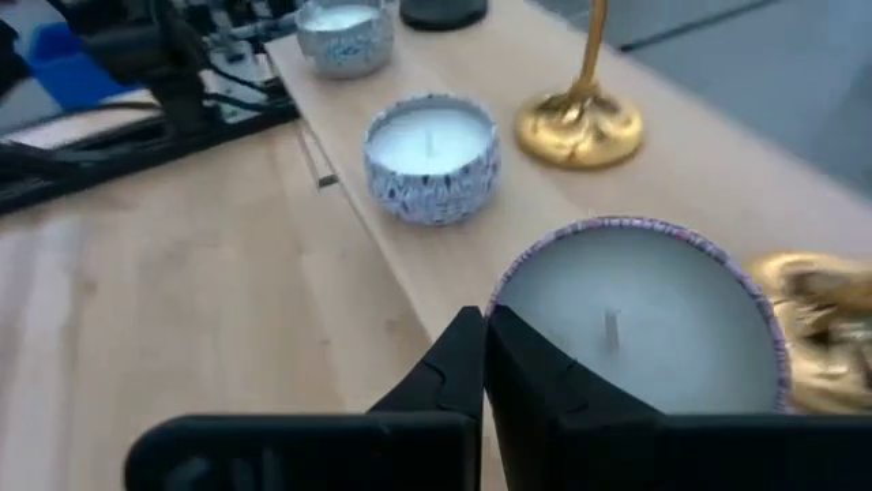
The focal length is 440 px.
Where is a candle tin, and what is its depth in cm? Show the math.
Pixel: (428, 198)
Edges: (364, 159), (499, 159)
Size in pixels = 499 - 364 = 135 px
True size ≈ 5.8 cm
Distance = focal length · true size / size in pixels = 440 · 5.8 / 135 = 18.9 cm
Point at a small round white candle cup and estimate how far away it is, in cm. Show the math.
Pixel: (431, 145)
Edges: (365, 159), (499, 159)
Size in pixels = 499 - 365 = 134 px
True size ≈ 5.7 cm
Distance = focal length · true size / size in pixels = 440 · 5.7 / 134 = 18.7 cm
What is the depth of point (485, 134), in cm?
19.2
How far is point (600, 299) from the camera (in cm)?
11.2
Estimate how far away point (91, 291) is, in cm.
38.9
